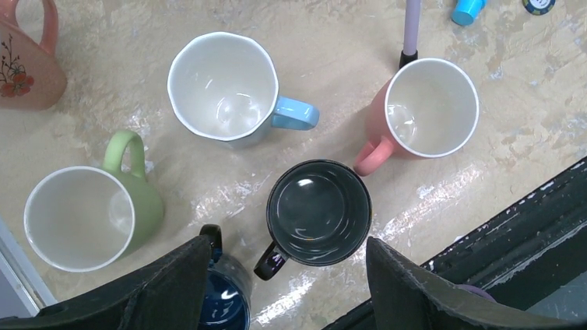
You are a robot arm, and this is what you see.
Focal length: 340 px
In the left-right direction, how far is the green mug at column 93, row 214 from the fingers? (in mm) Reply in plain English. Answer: Roughly 198 mm left.
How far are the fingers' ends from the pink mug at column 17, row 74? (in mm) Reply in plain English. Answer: Close to 282 mm.
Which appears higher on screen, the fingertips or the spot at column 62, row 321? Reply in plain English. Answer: The fingertips are higher in the photo.
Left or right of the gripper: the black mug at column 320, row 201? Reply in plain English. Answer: It's right for the black mug at column 320, row 201.
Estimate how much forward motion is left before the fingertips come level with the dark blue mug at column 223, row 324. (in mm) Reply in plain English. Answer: Approx. 39 mm.
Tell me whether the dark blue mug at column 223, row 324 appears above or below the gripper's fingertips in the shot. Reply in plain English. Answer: In the shot, the dark blue mug at column 223, row 324 is below the gripper's fingertips.
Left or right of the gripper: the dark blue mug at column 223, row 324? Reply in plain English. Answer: Left.
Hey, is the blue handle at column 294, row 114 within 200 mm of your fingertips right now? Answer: Yep
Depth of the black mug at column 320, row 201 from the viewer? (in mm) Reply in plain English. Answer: I'd say 359 mm.
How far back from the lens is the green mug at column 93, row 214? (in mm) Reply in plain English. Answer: 322 mm, roughly.
